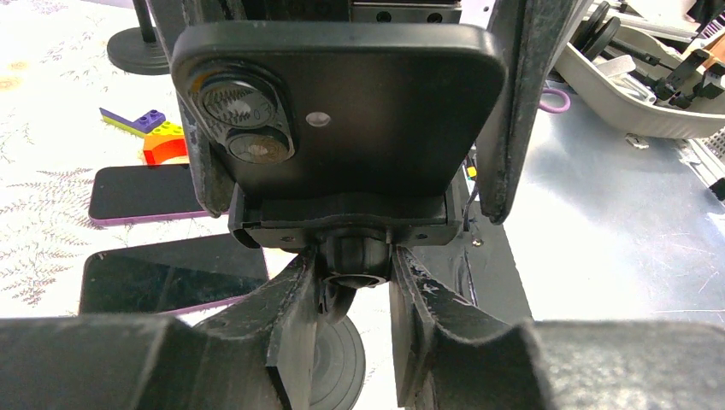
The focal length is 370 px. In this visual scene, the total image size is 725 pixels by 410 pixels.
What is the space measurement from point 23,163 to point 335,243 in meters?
0.424

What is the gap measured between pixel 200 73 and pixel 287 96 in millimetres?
18

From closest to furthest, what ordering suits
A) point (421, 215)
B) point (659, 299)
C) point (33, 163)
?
point (421, 215)
point (33, 163)
point (659, 299)

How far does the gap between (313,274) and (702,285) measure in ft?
1.765

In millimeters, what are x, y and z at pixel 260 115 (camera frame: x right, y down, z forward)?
(-24, -22, 85)

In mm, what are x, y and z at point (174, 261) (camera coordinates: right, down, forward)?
(-170, 47, 327)

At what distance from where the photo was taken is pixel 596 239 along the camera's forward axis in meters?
0.456

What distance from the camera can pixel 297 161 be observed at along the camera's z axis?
0.104m

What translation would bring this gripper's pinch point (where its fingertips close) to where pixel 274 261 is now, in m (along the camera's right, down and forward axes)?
(-0.085, 0.032, 0.205)

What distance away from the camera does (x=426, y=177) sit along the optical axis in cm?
11.2

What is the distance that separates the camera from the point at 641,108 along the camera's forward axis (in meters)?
0.583

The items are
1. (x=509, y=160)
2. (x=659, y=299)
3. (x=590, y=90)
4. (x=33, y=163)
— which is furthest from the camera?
(x=590, y=90)

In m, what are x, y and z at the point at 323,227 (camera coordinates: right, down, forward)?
(-0.014, 0.006, 0.123)

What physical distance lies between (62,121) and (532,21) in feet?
1.687

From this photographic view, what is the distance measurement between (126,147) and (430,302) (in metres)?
0.444

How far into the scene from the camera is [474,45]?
0.237 ft

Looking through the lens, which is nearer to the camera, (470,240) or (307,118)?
(307,118)

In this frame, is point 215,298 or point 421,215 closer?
point 421,215

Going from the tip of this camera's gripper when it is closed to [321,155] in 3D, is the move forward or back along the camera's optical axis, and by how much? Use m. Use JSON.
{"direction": "back", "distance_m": 0.048}

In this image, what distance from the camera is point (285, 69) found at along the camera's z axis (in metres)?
0.075

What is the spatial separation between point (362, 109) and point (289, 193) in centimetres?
4.6

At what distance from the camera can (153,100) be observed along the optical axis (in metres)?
0.473

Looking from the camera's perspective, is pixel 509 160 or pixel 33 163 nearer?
pixel 509 160

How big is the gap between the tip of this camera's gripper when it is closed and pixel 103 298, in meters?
0.259

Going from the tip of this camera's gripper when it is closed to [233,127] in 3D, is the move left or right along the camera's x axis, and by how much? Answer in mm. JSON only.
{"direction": "left", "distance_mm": 30}

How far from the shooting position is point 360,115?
0.087 m

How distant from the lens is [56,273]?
1.011 feet
